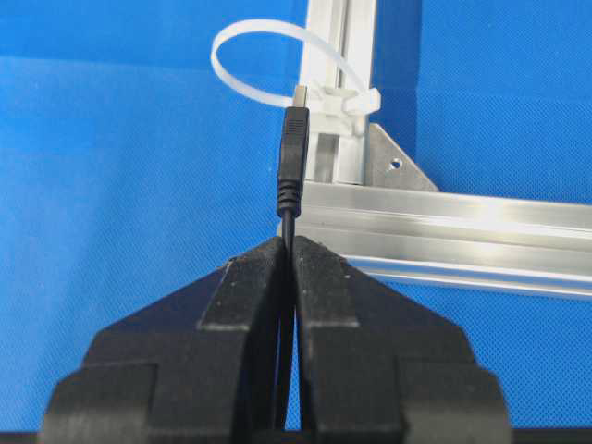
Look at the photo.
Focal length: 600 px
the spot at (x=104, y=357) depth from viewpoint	7.4 centimetres
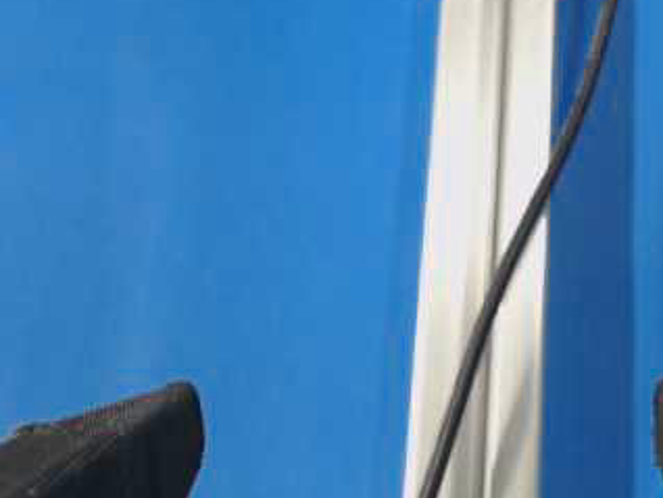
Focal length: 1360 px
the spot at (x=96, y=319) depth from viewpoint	35.0 centimetres
